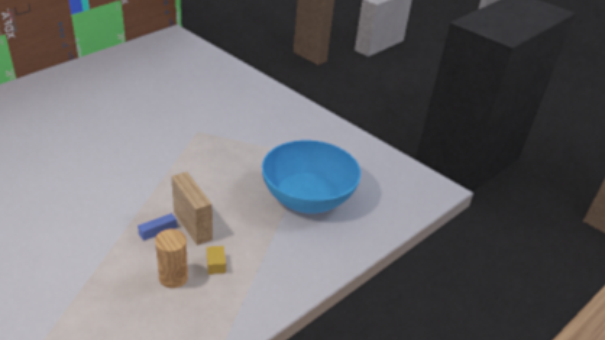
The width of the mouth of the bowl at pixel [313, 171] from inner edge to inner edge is 5.7 inches.
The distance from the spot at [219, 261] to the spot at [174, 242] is 3.0 inches.
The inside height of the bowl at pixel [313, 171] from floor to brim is 1.8 inches.
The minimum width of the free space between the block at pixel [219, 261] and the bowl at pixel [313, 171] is 4.6 inches.
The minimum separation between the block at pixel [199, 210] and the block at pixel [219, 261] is 1.0 inches.
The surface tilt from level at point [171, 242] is 1 degree.
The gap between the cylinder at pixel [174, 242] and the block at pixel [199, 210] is 1.9 inches.
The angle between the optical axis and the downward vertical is 53 degrees.
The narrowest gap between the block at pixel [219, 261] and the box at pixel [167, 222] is 2.8 inches.
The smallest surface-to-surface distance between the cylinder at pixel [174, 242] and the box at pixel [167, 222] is 2.5 inches.
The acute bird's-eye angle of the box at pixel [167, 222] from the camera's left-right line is 36 degrees.
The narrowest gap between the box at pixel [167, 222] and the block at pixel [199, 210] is 0.4 inches.
